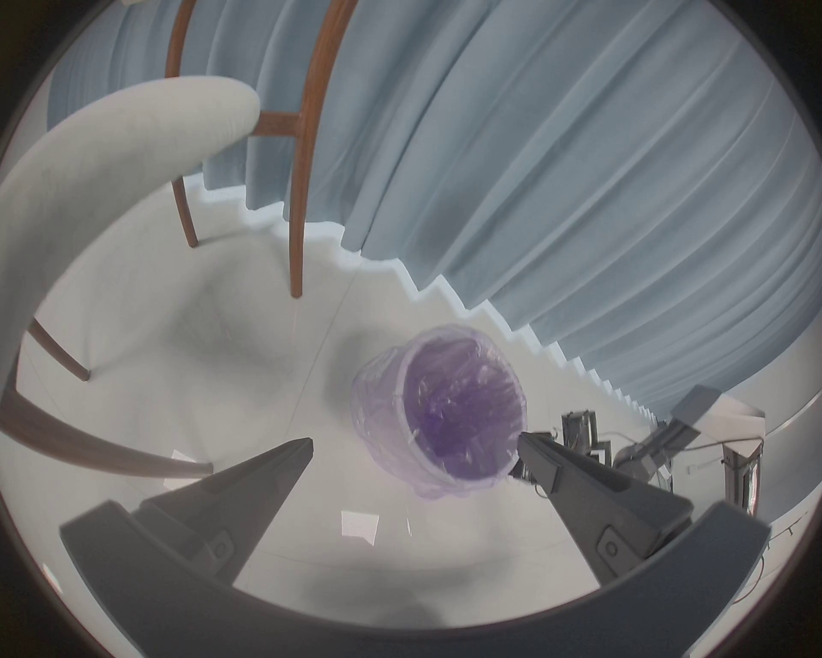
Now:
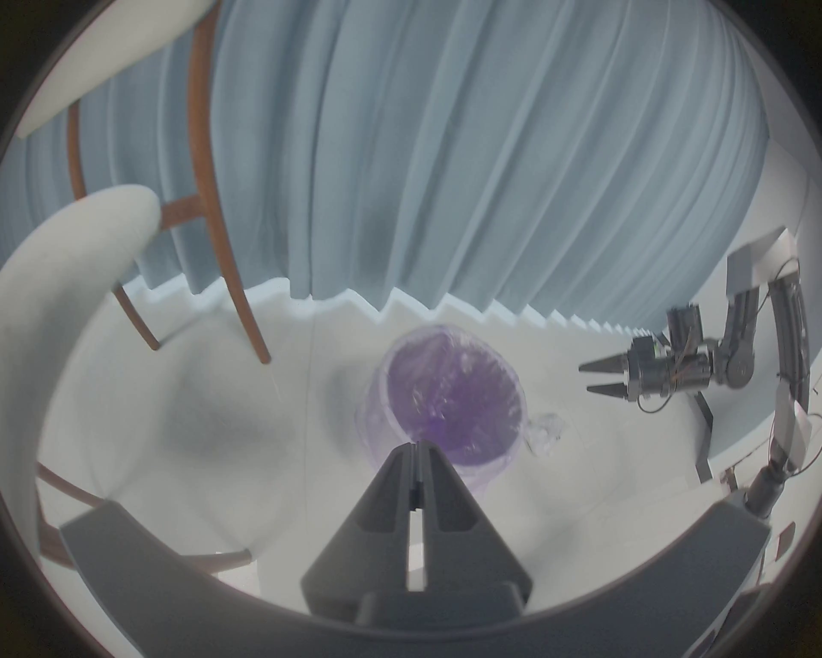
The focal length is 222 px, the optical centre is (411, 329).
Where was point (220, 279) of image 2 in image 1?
[279, 203]
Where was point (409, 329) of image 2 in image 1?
[441, 321]
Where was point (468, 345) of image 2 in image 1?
[493, 360]
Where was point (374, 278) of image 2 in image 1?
[426, 259]
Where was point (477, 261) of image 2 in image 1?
[527, 282]
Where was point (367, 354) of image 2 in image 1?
[392, 327]
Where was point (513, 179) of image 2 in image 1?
[594, 218]
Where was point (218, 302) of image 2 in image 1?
[268, 224]
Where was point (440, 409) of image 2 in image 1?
[441, 407]
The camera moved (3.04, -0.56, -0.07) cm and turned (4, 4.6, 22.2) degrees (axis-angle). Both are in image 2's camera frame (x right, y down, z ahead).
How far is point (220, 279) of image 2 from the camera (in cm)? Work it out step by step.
Match in image 1: (279, 203)
Lens distortion: too large to triangulate
Depth by eye ≈ 53.5 cm
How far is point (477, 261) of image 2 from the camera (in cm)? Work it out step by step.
Match in image 1: (527, 282)
Lens distortion: too large to triangulate
Depth by eye ≈ 70.9 cm
